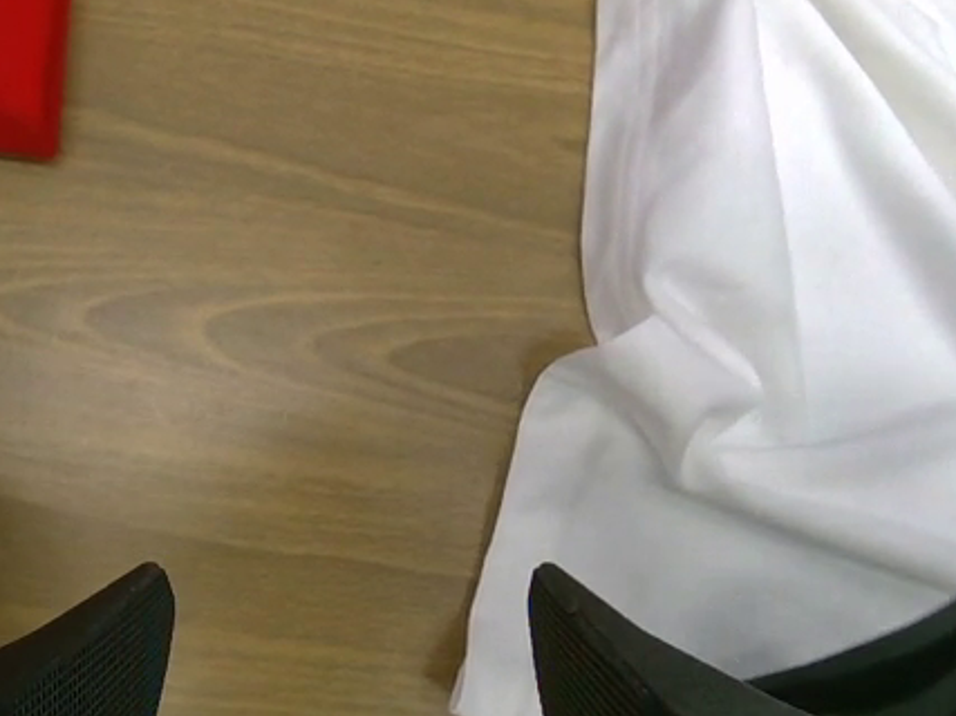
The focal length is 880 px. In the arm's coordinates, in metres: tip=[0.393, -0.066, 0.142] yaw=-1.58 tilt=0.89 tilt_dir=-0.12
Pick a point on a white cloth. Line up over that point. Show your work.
White cloth: at (802, 437)
Spot straight below the gripper: (307, 541)
Error right in the image ~ 0.166 m
Error up in the image ~ 0.033 m
Image right, in the arm's axes = (cos(yaw), sin(yaw)) = (cos(-1.58), sin(-1.58)) = (-0.009, -1.000)
Image up, in the arm's axes = (-sin(yaw), cos(yaw)) = (1.000, -0.009)
Move = error right * image right + error up * image up = 0.166 * (-0.009, -1.000) + 0.033 * (1.000, -0.009) = (0.032, -0.166) m
New position = tip + move = (0.393, -0.066) + (0.032, -0.166) = (0.425, -0.232) m
Distance to move = sqrt(0.032**2 + (-0.166)**2) = 0.169 m
Lined up before moving (within 0.02 m)? 0.169 >= 0.02, so no
